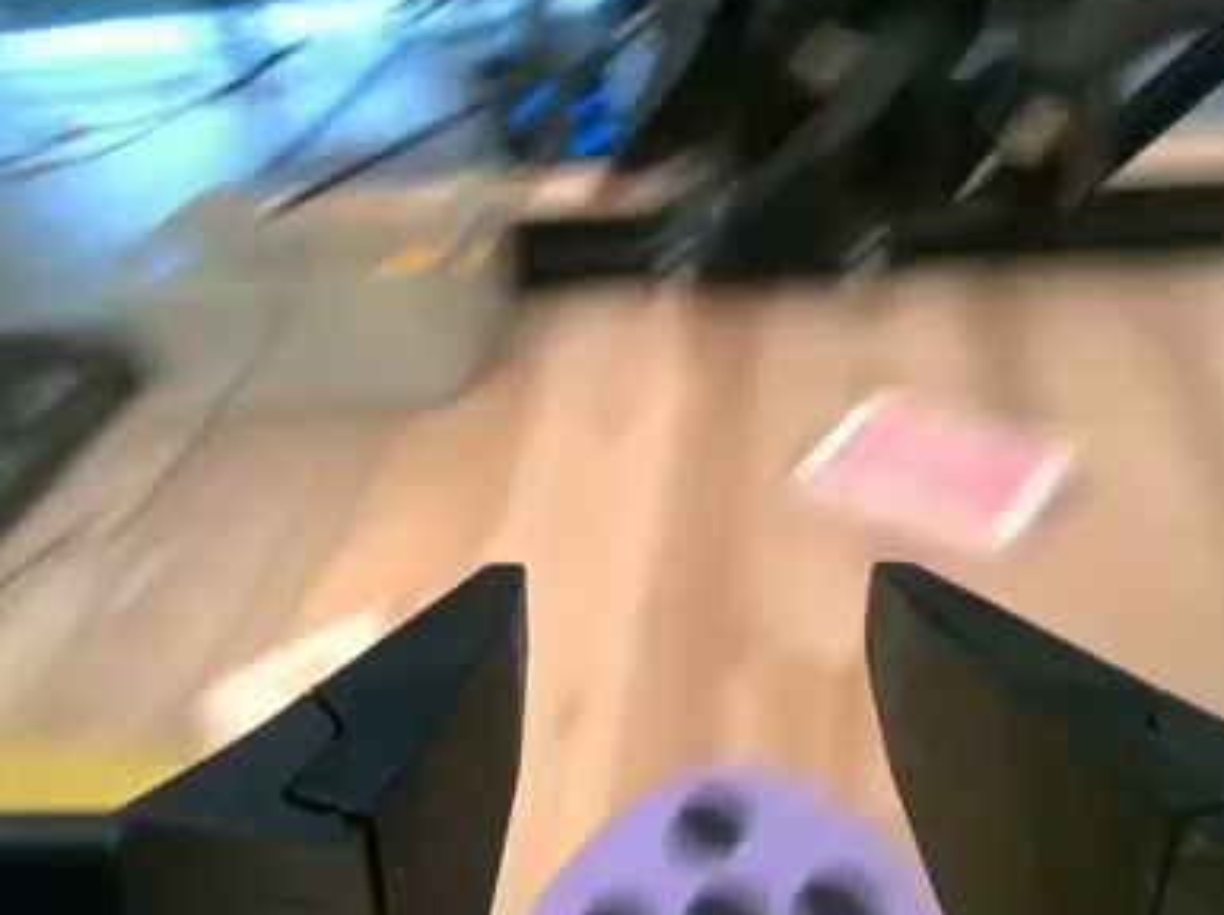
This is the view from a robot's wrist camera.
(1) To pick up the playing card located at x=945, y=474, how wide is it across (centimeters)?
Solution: 9.2 centimetres.
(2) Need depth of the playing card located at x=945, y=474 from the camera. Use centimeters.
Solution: 41.4 centimetres.
